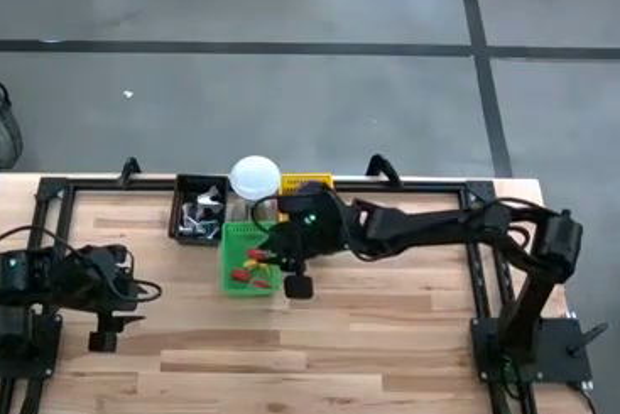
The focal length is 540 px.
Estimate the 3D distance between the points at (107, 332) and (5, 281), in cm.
18.8
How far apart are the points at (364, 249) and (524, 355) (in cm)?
35.7
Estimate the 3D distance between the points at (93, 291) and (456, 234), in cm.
55.6
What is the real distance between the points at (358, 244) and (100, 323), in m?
0.442
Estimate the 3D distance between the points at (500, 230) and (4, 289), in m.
0.675
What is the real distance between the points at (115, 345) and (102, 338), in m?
0.025
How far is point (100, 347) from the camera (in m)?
0.875
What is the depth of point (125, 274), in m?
0.855
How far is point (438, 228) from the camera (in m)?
0.762
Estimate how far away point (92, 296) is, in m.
0.856
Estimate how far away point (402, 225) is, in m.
0.809
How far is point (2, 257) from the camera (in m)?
0.764
